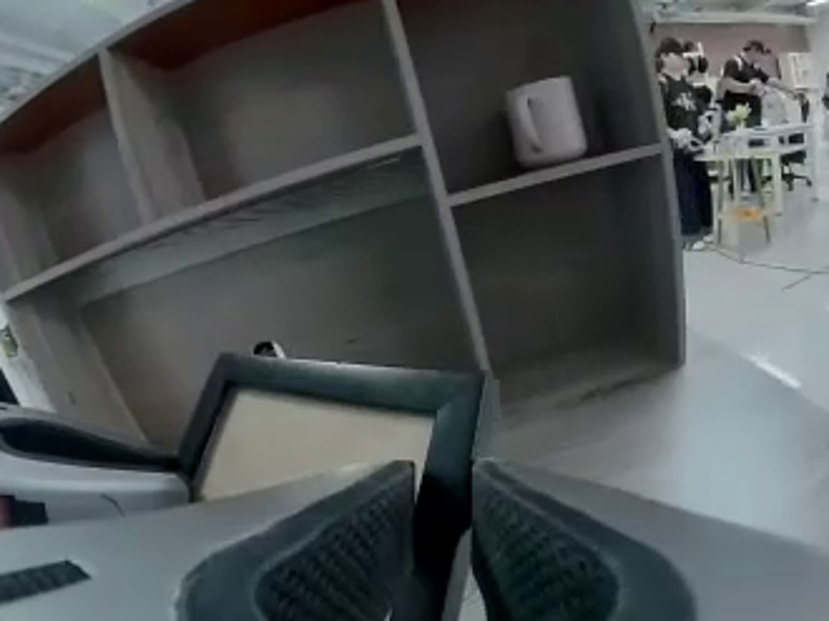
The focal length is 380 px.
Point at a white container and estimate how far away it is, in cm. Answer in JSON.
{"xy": [543, 114], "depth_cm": 38.5}
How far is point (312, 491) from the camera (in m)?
0.08
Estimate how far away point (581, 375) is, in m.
0.49
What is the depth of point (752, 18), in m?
3.65
